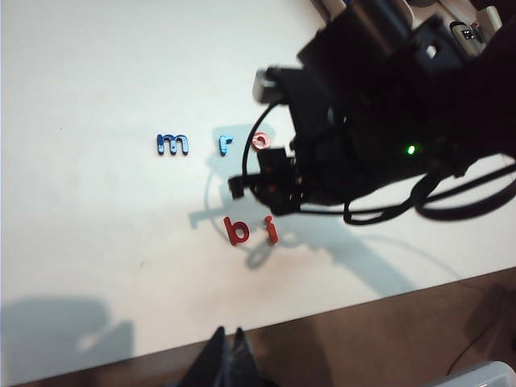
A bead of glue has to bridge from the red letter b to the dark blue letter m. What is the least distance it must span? 0.086m
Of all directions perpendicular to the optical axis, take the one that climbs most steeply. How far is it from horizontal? 28°
